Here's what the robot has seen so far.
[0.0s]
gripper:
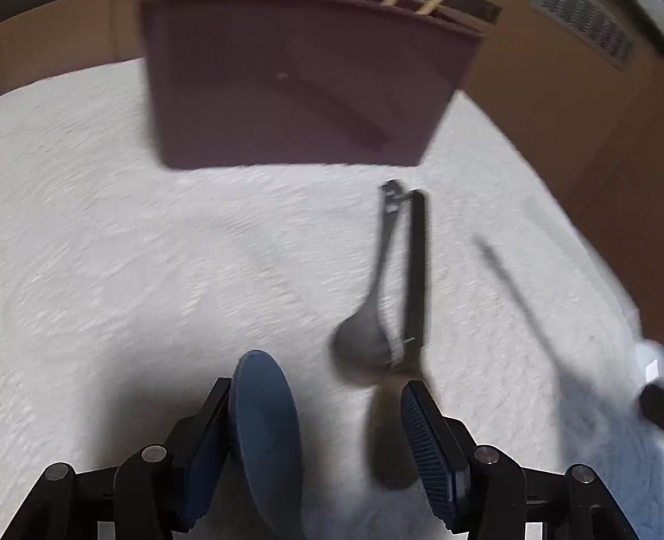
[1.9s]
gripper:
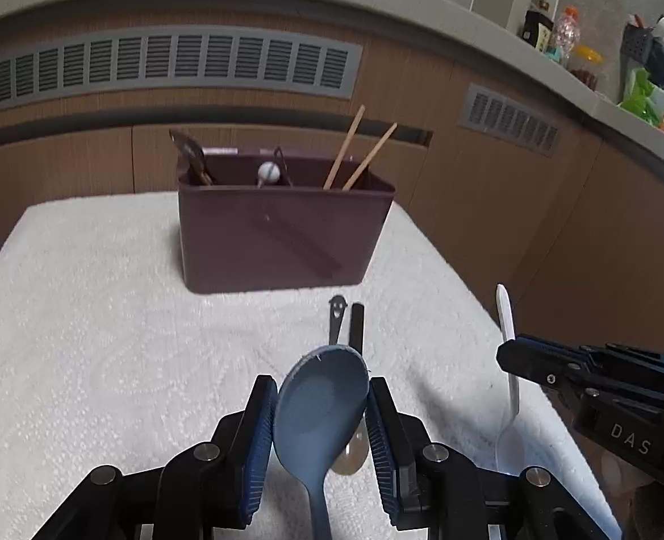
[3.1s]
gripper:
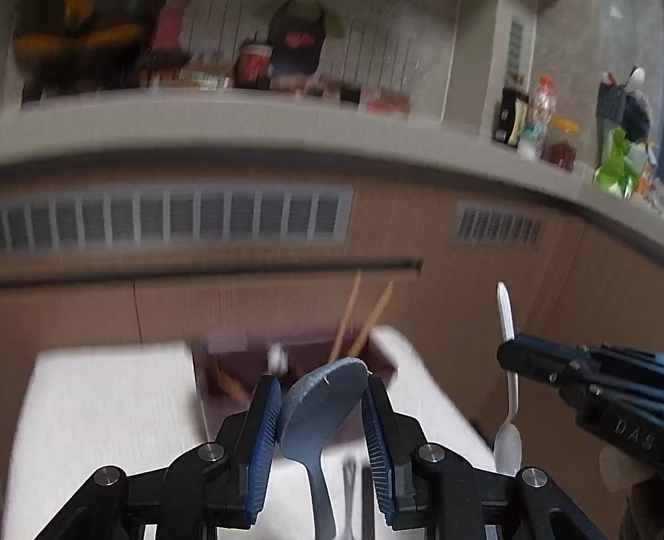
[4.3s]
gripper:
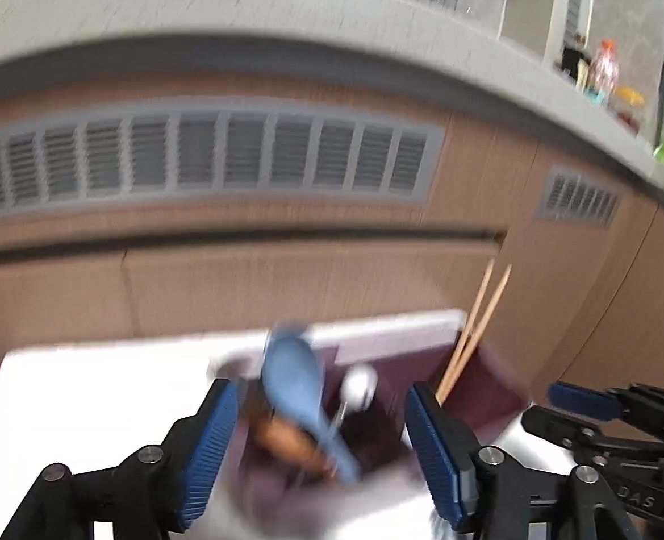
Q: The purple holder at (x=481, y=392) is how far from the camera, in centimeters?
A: 22.9 cm.
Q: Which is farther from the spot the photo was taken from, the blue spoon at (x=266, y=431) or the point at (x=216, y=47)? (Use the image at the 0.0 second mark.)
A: The point at (x=216, y=47).
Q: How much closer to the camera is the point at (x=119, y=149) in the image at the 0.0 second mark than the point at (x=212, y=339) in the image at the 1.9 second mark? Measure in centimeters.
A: 7.5 cm.
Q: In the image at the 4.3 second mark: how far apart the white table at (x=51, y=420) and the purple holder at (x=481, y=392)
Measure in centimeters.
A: 35.0 cm.
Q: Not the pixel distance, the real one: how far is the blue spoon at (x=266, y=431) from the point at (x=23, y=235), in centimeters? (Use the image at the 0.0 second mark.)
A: 16.9 cm.
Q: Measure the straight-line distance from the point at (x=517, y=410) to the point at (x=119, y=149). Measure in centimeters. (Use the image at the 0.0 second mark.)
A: 27.2 cm.
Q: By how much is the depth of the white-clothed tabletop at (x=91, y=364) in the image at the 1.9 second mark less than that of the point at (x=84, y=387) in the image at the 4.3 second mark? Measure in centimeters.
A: 3.2 cm.
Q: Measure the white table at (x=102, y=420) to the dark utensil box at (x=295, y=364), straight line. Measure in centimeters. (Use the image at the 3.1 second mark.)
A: 23.7 cm.
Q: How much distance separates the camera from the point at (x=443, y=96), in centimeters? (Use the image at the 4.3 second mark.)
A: 28.5 cm.
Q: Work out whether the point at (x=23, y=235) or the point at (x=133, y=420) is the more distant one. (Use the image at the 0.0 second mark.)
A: The point at (x=23, y=235).
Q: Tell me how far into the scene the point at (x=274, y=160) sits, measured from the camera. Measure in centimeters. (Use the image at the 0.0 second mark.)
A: 20.0 cm.
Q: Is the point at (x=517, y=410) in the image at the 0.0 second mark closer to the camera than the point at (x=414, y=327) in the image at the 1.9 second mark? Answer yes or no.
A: Yes.
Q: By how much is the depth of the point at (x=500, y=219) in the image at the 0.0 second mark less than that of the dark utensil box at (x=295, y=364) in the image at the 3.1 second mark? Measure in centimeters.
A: 12.1 cm.
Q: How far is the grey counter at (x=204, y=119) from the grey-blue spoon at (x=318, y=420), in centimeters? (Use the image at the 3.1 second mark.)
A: 33.4 cm.
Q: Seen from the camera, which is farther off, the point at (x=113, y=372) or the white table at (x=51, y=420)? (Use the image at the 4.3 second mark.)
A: The point at (x=113, y=372).
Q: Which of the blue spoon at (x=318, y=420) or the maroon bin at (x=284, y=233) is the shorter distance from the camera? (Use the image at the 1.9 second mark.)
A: The blue spoon.
